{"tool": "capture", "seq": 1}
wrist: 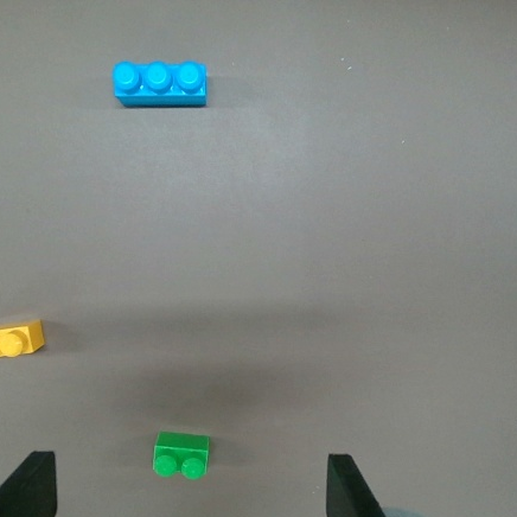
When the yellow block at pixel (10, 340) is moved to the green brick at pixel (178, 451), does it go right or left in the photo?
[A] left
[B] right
B
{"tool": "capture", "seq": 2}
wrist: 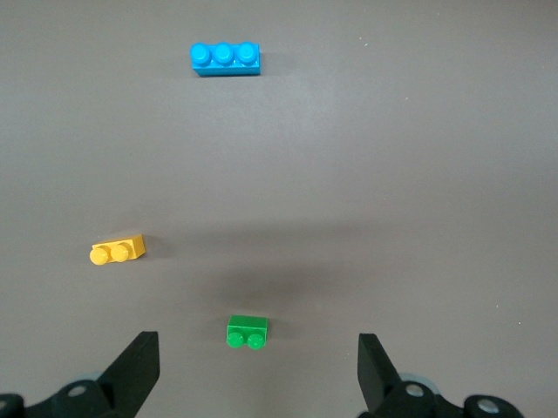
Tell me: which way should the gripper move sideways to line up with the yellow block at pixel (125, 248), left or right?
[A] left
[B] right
A
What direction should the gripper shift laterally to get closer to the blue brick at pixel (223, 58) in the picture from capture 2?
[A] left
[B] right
A
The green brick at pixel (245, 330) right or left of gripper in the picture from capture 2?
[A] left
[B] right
A
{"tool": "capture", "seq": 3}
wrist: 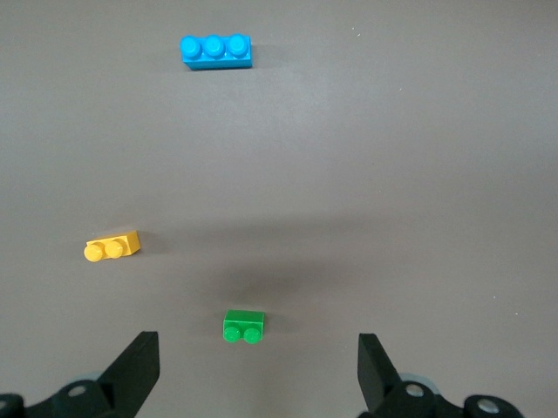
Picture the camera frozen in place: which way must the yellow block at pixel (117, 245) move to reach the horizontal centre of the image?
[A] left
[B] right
B
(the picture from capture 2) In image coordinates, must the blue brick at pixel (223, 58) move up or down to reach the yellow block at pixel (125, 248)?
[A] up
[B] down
B
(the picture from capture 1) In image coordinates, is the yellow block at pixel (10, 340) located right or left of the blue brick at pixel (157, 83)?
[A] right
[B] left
B
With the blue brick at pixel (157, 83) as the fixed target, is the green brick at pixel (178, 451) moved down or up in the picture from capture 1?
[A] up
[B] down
A
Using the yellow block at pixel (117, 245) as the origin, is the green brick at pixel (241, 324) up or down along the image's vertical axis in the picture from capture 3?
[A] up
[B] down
B
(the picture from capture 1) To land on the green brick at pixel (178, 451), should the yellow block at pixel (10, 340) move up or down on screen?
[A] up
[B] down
B
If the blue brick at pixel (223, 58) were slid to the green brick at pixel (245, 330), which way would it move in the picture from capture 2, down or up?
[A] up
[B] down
B
